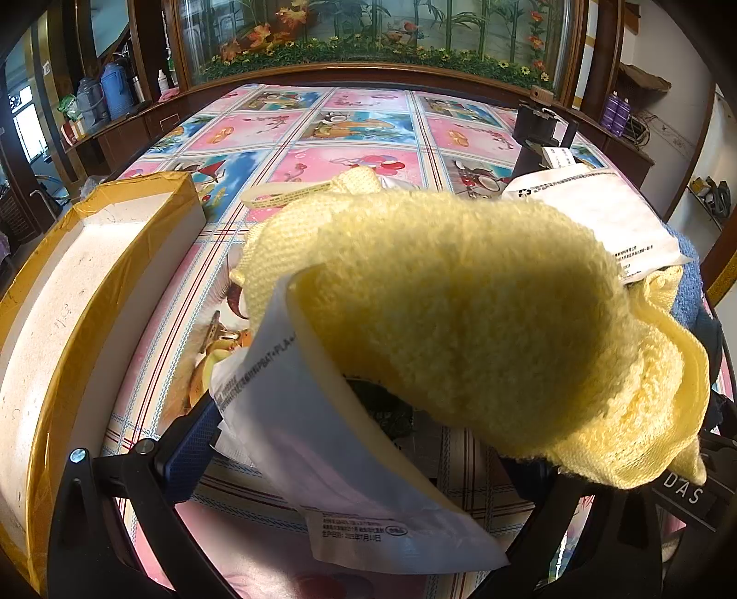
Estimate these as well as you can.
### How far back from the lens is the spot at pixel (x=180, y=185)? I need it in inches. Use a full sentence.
The estimated depth of the spot at pixel (x=180, y=185) from the camera is 5.6in.

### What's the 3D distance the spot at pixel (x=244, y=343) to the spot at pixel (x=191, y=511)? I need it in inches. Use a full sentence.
Measured in 3D, the distance from the spot at pixel (x=244, y=343) to the spot at pixel (x=191, y=511) is 3.3in.

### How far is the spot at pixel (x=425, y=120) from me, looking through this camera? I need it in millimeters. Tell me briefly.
The spot at pixel (x=425, y=120) sits 309mm from the camera.

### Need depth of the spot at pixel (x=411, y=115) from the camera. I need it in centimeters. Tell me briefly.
The depth of the spot at pixel (x=411, y=115) is 32.1cm.

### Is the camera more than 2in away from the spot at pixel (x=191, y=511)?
Yes

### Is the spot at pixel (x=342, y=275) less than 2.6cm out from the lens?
No

